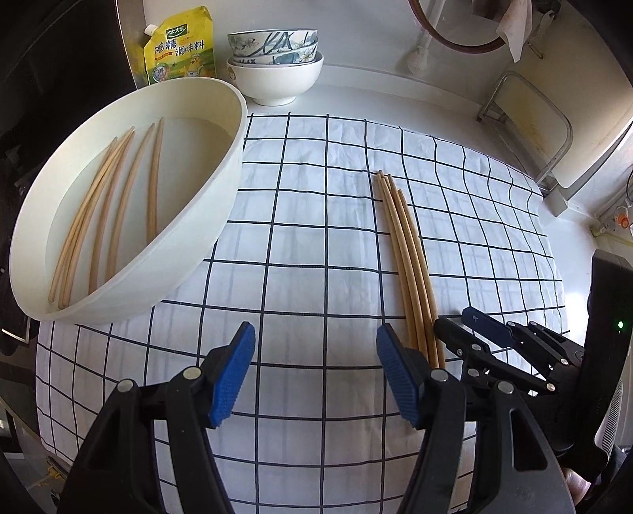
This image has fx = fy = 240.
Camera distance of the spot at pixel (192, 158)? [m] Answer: Depth: 0.204 meters.
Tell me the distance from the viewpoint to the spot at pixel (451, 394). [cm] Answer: It's about 6.2 centimeters away.
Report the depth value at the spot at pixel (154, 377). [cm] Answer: 14.3 centimeters, roughly.
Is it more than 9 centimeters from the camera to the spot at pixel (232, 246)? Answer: Yep.
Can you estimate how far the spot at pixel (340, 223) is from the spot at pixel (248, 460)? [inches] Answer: Straight line: 8.3 inches.
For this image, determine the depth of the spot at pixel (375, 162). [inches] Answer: Its depth is about 10.1 inches.
